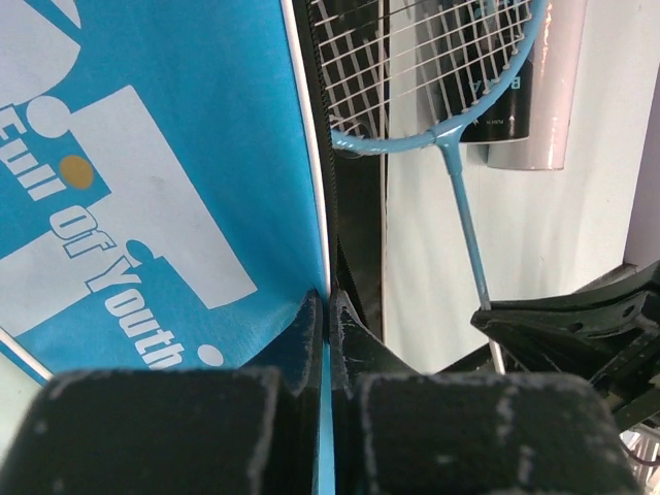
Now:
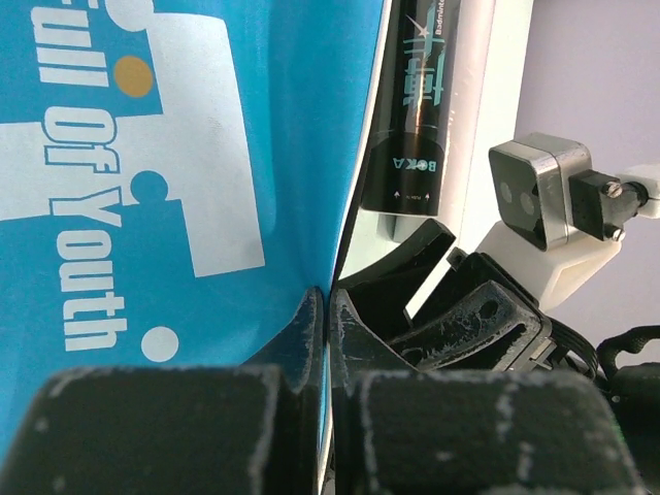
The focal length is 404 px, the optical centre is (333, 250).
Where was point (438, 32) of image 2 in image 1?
out of view
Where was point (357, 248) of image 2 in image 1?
[445, 180]
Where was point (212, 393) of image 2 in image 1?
on the gripper
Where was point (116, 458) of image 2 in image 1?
on the gripper
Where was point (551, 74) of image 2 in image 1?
out of view
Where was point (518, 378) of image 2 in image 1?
on the gripper
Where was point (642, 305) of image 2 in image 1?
out of view
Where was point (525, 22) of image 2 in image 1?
out of view
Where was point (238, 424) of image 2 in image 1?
on the gripper
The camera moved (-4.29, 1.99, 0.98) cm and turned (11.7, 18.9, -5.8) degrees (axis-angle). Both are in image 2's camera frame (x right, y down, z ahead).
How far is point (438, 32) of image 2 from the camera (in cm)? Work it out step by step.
In image 1: out of view, so can't triangulate
Estimated depth ≈ 30.5 cm
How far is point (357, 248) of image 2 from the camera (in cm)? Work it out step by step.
In image 1: (445, 180)
Lens distortion: small
With the camera's turn undone = (445, 180) rotated by (-11.7, -18.9, 5.8) degrees = (310, 269)
Parallax in x = 310 - 357 = -47 px
Pixels from centre = 310 - 333 = -23 px
Depth = (focal length * move right - pixels from centre * move ahead) / parallax = (404 * (-4.29) - (-23) * 0.98) / (-47) = (-1733.16 - (-22.54)) / (-47) = -1710.62 / (-47) = 36.4 cm
